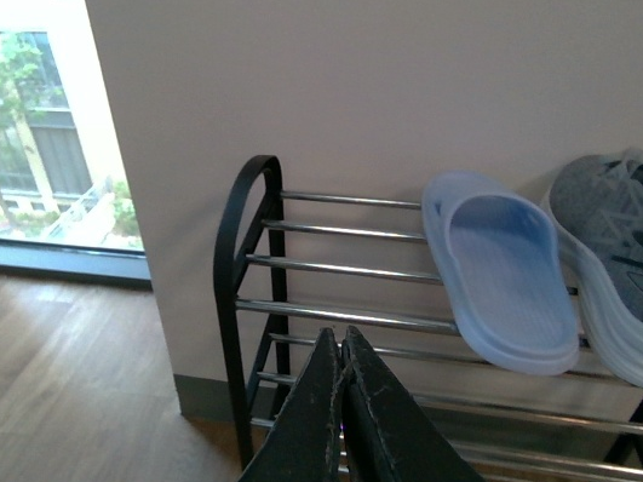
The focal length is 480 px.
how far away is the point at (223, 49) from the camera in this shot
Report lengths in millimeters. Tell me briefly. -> About 483 mm from the camera.
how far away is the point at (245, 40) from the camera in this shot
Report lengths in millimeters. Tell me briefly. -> About 476 mm from the camera.
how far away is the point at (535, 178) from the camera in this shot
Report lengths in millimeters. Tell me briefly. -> About 526 mm from the camera.
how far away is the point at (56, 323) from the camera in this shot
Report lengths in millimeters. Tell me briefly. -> About 1079 mm from the camera.
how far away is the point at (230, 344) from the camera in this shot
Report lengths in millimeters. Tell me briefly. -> About 421 mm from the camera.
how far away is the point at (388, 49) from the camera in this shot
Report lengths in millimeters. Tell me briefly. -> About 468 mm from the camera.
